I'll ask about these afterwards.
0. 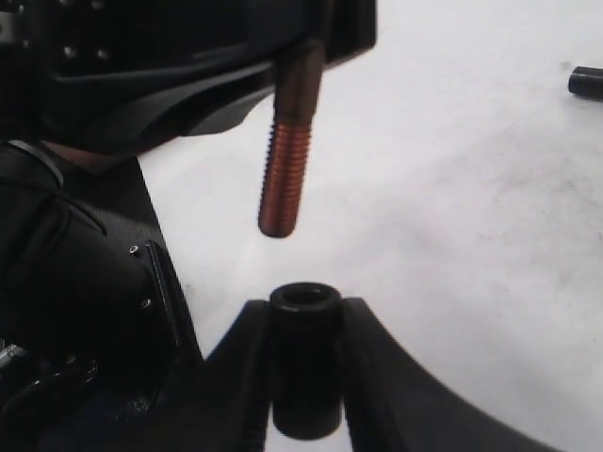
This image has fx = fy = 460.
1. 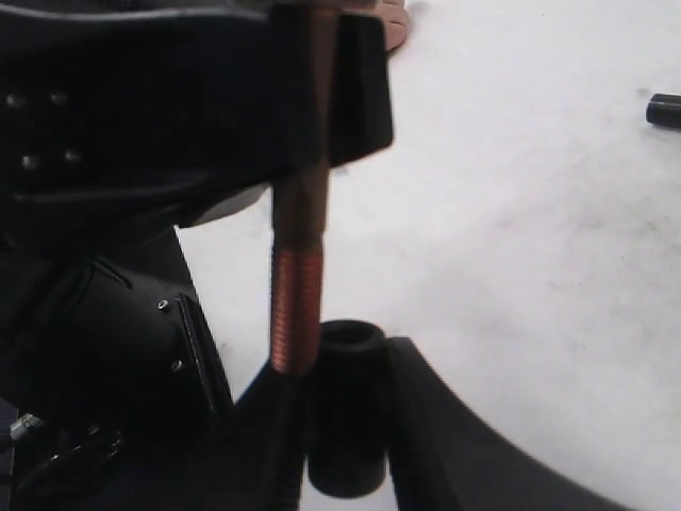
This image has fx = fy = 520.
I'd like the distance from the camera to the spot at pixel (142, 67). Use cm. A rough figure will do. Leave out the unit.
9
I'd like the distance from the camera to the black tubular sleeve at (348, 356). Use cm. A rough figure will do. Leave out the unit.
11
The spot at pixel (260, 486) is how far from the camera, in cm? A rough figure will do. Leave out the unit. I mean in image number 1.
7
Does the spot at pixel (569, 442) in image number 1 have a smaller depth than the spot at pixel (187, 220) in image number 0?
yes
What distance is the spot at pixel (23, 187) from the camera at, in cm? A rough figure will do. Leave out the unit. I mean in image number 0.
31
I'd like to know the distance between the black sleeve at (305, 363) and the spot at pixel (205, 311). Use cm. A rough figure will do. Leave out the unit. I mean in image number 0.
26
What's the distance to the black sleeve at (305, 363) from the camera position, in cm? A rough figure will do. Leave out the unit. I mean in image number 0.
11
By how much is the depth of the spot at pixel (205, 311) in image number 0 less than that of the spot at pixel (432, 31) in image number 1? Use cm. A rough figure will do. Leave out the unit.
18
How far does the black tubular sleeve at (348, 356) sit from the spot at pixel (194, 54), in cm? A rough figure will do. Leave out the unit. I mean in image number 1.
6
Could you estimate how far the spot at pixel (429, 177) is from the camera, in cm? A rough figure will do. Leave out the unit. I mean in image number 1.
39
